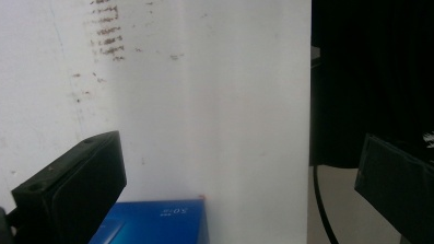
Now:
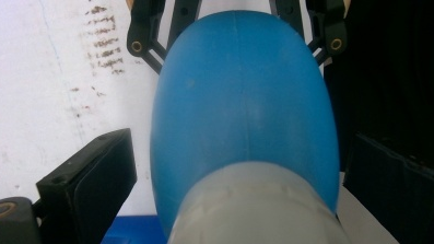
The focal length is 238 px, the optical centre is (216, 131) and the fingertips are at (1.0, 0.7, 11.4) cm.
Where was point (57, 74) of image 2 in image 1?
[60, 61]
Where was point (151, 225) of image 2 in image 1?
[146, 210]
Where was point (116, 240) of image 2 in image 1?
[111, 221]
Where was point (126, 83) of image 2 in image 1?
[126, 70]
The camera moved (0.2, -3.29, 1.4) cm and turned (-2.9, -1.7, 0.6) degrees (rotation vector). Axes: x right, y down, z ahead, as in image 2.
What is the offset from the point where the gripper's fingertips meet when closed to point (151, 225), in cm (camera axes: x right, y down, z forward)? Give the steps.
In image 1: (146, 210)
Lens distortion: small
With the camera's turn undone = (146, 210) rotated by (2.9, 1.7, -0.6) degrees = (155, 197)
Shift in y = 197 - 225 = -28 px
Pixels from centre = 197 - 131 = 66 px
Depth = (focal length × move down - pixels from centre × move ahead) / shift = (238 × (-3.29) - 66 × 1.4) / (-28) = (-783.02 - 92.4) / (-28) = -875.42 / (-28) = 31.3 cm
Right of the camera = (x - centre x) × depth / focal length = (151 - 216) × 31.3 / 238 = -8.5 cm
Down from the camera = (y - centre y) × depth / focal length = (225 - 131) × 31.3 / 238 = 12.4 cm
From the fingertips = (right, down, depth) - fingertips = (-8.5, 12.4, 31.3) - (1.0, 0.7, 11.4) = (-9.5, 11.7, 19.9) cm
Between the fingers? no
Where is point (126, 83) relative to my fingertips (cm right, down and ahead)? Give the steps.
In image 1: (126, 70)
Lens distortion: small
With the camera's turn undone = (126, 70) rotated by (2.9, 1.7, -0.6) degrees = (132, 59)
Shift in y = 59 - 83 = -24 px
Pixels from centre = 59 - 131 = -72 px
Depth = (focal length × move down - pixels from centre × move ahead) / shift = (238 × (-3.29) - (-72) × 1.4) / (-24) = (-783.02 - (-100.8)) / (-24) = -682.22 / (-24) = 28.4 cm
Right of the camera = (x - centre x) × depth / focal length = (126 - 216) × 28.4 / 238 = -10.7 cm
Down from the camera = (y - centre y) × depth / focal length = (83 - 131) × 28.4 / 238 = -5.7 cm
From the fingertips = (right, down, depth) - fingertips = (-10.7, -5.7, 28.4) - (1.0, 0.7, 11.4) = (-11.7, -6.4, 17.0) cm
Between the fingers? no
